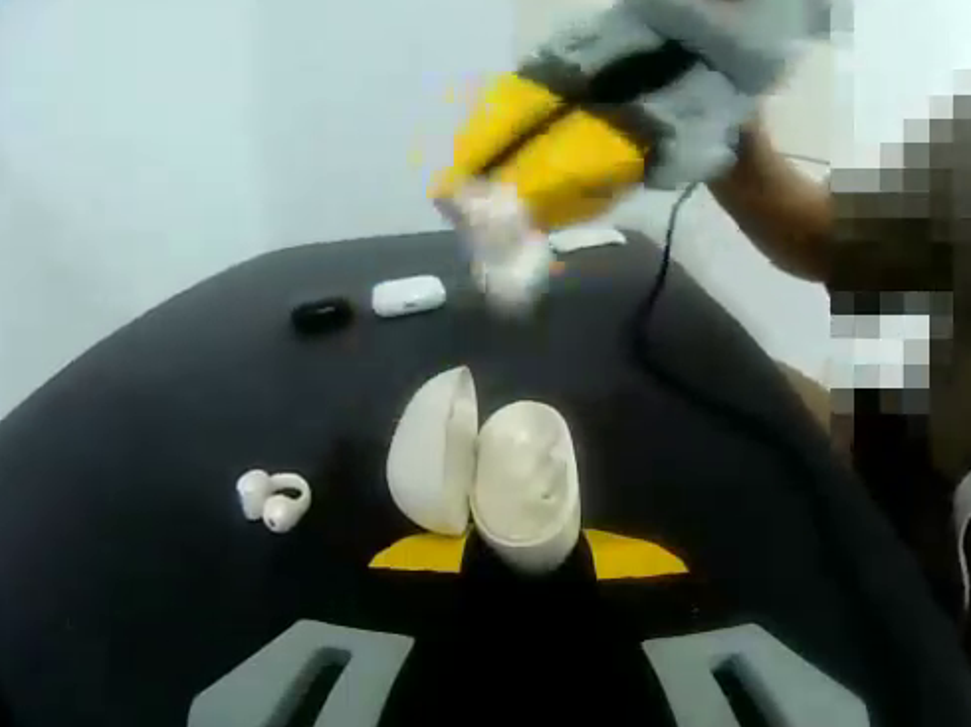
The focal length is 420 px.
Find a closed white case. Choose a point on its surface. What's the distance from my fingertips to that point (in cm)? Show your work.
Where the fingertips would meet: pixel (523, 498), depth ≈ 12.4 cm
Closed white case: pixel (409, 296), depth ≈ 31.6 cm
Ahead = object depth - fingertip depth = 31.6 - 12.4 = 19.2 cm
Right of the fingertips ≈ -9.3 cm
Down from the fingertips ≈ -8.2 cm
Total distance = √(ahead² + right² + down²) = √(19.2² + (-9.3)² + (-8.2)²) = 22.9 cm
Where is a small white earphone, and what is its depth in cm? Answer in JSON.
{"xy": [514, 262], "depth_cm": 9.2}
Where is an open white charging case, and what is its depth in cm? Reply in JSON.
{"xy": [482, 472], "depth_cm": 10.7}
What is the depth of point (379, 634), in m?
0.061
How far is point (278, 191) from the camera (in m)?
0.627
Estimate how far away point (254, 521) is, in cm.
12.3
